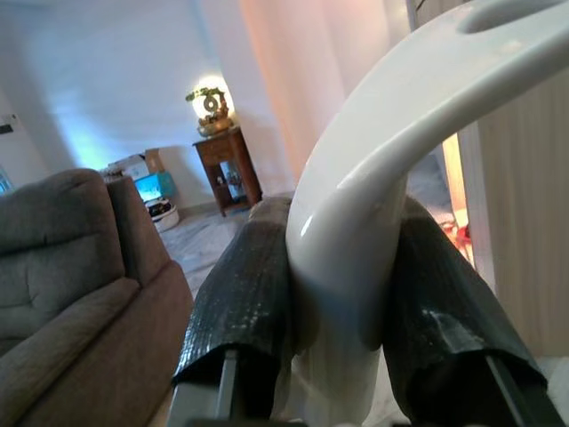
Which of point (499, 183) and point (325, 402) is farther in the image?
point (499, 183)

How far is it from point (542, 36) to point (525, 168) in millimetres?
993

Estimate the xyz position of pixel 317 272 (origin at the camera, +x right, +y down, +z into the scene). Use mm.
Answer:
(6, 11, 62)

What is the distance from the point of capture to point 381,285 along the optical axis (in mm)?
63

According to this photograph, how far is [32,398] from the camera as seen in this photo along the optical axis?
86.4cm

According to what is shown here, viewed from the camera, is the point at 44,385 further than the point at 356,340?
Yes

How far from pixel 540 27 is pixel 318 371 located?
0.082 m

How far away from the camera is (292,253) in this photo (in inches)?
2.53

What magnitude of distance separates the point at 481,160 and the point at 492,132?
0.074 metres

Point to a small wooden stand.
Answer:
(228, 165)

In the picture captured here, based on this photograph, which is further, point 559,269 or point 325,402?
point 559,269

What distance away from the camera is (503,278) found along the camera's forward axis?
101.7 centimetres

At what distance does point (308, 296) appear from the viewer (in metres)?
0.066

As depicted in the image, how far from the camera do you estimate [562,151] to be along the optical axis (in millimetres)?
852

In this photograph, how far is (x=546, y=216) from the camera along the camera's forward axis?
91.7cm

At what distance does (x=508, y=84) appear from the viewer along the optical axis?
2.71 inches

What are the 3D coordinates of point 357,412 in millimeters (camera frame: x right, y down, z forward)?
(20, 54, 96)

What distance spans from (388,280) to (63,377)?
114.4cm
